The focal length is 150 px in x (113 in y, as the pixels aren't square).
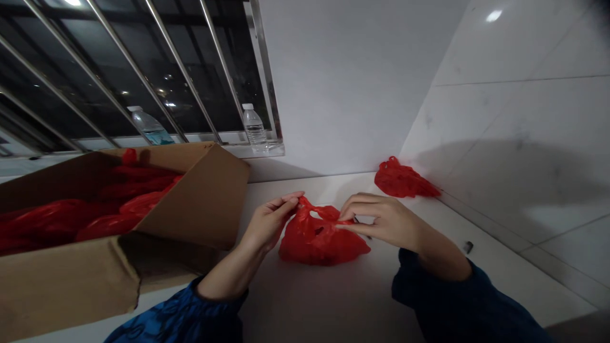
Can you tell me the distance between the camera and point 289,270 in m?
0.344

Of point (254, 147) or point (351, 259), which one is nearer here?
point (351, 259)

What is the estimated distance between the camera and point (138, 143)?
739 mm

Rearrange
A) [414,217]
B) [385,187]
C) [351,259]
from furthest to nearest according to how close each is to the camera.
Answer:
[385,187]
[351,259]
[414,217]

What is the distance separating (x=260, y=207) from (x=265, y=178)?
0.392 metres

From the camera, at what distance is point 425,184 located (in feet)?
1.780

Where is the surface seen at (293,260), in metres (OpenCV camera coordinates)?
(-0.024, 0.255, 0.327)

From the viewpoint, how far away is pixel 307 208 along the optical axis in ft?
0.861

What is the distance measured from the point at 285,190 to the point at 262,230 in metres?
0.425

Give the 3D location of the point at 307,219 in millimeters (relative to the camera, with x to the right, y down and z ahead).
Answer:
(5, 113, 268)

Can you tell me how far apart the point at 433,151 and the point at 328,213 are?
54.1 cm

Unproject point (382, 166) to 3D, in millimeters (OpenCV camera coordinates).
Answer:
(371, -32, 695)

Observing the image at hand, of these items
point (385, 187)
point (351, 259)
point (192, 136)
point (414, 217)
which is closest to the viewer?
point (414, 217)

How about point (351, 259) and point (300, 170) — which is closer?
point (351, 259)

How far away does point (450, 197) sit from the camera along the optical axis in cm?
49.5

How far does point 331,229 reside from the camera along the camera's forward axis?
9.67 inches

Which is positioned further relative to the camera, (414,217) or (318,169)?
(318,169)

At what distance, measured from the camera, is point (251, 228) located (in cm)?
24.5

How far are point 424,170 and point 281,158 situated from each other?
577mm

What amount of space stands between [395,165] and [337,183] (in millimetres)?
295

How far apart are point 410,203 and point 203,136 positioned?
96.8 centimetres

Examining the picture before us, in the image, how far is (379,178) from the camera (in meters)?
0.647

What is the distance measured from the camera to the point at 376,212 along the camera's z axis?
18.5cm
